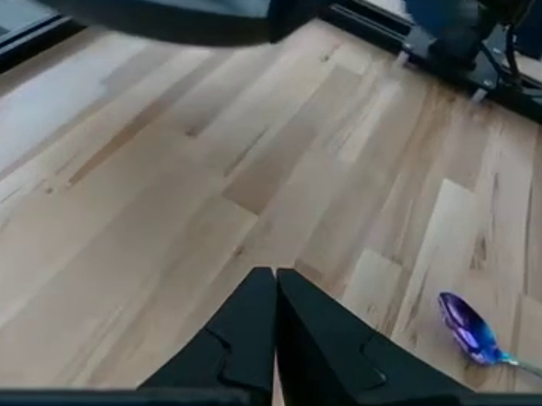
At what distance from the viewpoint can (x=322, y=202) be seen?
45.0cm

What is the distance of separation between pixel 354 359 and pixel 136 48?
52.5 cm

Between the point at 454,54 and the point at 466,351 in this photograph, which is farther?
the point at 454,54

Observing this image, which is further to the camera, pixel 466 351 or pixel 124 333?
pixel 466 351

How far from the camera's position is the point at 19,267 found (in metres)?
0.321

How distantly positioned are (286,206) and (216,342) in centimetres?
36.4

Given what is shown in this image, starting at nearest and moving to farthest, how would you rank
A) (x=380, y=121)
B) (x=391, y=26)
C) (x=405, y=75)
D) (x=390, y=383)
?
(x=390, y=383) < (x=380, y=121) < (x=405, y=75) < (x=391, y=26)

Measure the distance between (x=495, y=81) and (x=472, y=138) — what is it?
0.382 ft

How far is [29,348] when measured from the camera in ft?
0.950

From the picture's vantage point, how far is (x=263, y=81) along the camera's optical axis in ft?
1.820

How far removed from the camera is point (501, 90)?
2.161ft

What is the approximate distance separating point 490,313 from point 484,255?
6.5cm

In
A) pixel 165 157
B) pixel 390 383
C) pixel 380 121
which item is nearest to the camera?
pixel 390 383

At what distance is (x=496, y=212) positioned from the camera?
1.675 ft

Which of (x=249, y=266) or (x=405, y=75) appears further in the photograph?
(x=405, y=75)

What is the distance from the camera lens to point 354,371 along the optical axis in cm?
6.4

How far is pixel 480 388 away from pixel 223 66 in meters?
0.399

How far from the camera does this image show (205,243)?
14.97 inches

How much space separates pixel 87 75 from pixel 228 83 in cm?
14.6

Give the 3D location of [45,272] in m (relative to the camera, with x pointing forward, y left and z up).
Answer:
(0.325, 0.154, -0.047)

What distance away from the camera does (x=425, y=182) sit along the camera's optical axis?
0.512m

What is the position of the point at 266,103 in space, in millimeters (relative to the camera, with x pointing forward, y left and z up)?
(527, 6, 106)

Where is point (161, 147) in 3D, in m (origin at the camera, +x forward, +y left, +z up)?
(0.439, 0.099, 0.050)
